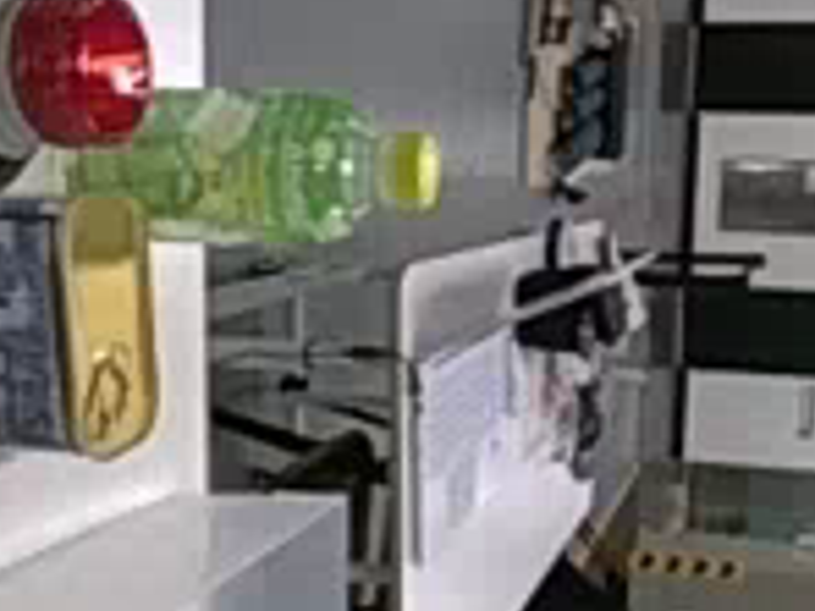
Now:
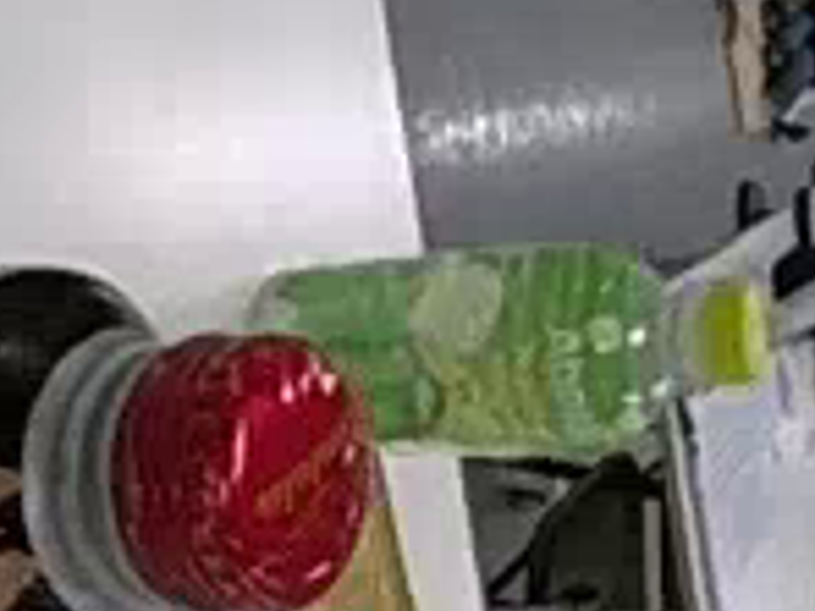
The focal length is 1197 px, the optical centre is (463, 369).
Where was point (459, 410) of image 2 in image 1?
[210, 195]
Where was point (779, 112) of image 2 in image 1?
[561, 173]
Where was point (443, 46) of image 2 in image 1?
[260, 41]
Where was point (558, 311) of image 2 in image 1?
[294, 129]
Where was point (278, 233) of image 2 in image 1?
hidden
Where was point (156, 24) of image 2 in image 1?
out of view
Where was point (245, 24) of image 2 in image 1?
out of view
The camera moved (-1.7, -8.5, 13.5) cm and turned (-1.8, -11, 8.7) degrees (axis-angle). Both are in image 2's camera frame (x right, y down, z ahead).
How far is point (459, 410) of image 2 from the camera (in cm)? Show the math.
Match in image 1: (210, 195)
Lens distortion: small
Corrected for the turn = (210, 195) rotated by (1.8, 11, -8.7) degrees = (416, 183)
Shift in y = 183 - 410 = -227 px
Pixels from centre = 183 - 369 = -186 px
Depth = (focal length * move down - pixels from centre * move ahead) / shift = (1197 * (-8.5) - (-186) * 13.5) / (-227) = (-10174.5 - (-2511)) / (-227) = -7663.5 / (-227) = 33.8 cm
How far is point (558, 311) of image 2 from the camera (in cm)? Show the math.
Match in image 1: (294, 129)
Lens distortion: small
Corrected for the turn = (294, 129) rotated by (1.8, 11, -8.7) degrees = (487, 104)
Shift in y = 104 - 311 = -207 px
Pixels from centre = 104 - 369 = -265 px
Depth = (focal length * move down - pixels from centre * move ahead) / shift = (1197 * (-8.5) - (-265) * 13.5) / (-207) = (-10174.5 - (-3577.5)) / (-207) = -6597 / (-207) = 31.9 cm
